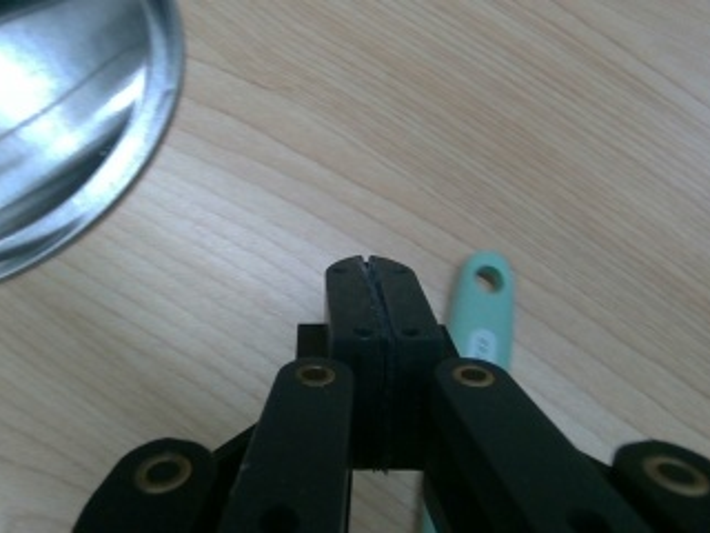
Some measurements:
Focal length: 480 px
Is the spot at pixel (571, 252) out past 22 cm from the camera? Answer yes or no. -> no
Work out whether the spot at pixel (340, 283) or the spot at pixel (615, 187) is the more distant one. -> The farther one is the spot at pixel (615, 187).
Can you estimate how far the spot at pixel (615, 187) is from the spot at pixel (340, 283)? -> My estimate is 10.3 cm.
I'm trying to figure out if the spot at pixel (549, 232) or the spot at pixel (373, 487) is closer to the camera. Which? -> The spot at pixel (373, 487) is nearer.
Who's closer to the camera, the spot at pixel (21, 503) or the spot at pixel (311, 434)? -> The spot at pixel (311, 434), by the look of it.
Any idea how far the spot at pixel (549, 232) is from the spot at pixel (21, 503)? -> approx 15.6 cm
